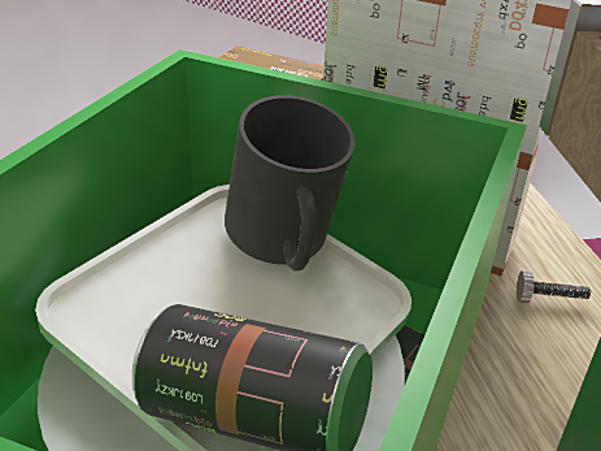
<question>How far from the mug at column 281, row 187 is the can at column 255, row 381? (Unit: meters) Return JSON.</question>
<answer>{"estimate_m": 0.152}</answer>
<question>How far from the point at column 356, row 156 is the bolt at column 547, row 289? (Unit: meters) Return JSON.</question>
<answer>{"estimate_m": 0.207}</answer>
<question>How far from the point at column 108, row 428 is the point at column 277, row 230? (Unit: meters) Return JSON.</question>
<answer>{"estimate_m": 0.170}</answer>
